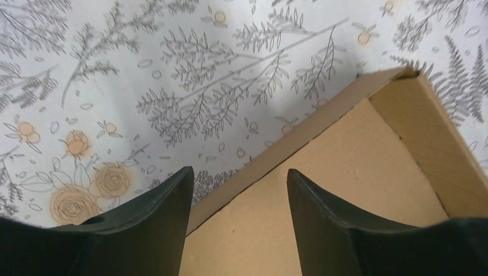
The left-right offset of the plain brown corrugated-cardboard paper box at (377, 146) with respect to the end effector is 110mm to the right.
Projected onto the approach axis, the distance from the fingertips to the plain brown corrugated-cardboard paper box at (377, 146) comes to 44mm.
